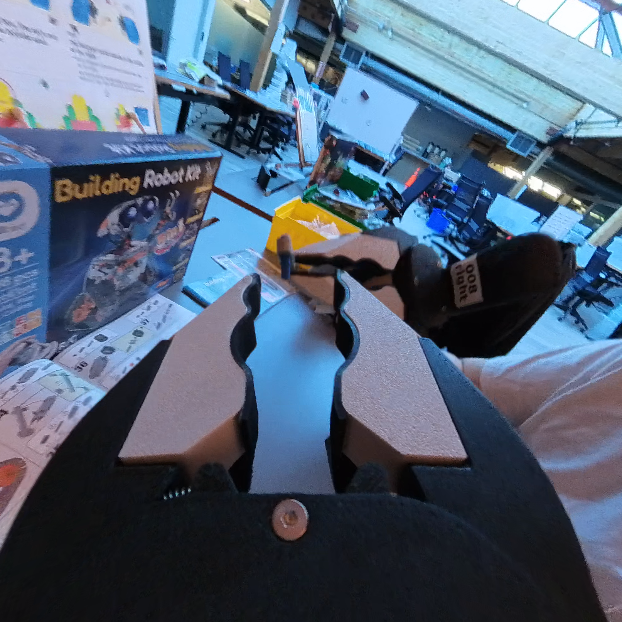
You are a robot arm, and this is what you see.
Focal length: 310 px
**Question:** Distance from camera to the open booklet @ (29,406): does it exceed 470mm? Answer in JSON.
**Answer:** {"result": false}

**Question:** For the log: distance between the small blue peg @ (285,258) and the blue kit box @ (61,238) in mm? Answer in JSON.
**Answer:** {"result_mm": 207}

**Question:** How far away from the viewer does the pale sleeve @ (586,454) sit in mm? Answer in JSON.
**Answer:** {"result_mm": 332}

